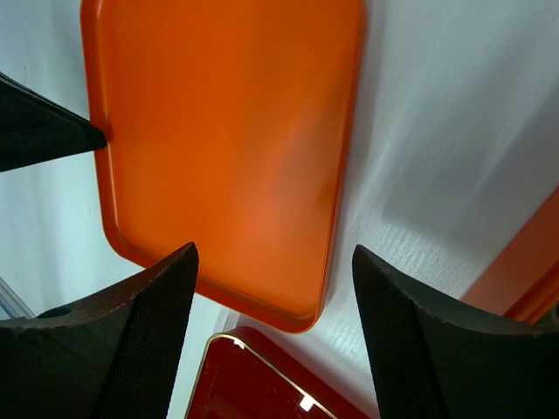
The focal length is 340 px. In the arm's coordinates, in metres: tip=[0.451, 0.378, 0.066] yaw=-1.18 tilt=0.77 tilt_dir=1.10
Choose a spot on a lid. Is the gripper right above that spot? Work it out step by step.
Lid: pixel (227, 131)
Spot straight below the gripper: (315, 223)
Error right in the picture ~ -0.055 m
Error up in the picture ~ 0.044 m
Picture right, in the arm's axes = (cos(yaw), sin(yaw)) = (cos(-1.18), sin(-1.18)) = (0.381, -0.925)
Picture up, in the arm's axes = (-sin(yaw), cos(yaw)) = (0.925, 0.381)
Move = error right * picture right + error up * picture up = -0.055 * (0.381, -0.925) + 0.044 * (0.925, 0.381) = (0.020, 0.068) m
New position = tip + move = (0.451, 0.378) + (0.020, 0.068) = (0.471, 0.446) m
Distance to move = sqrt(0.020**2 + 0.068**2) = 0.071 m
Lined up (within 0.02 m)? 0.071 >= 0.02, so no
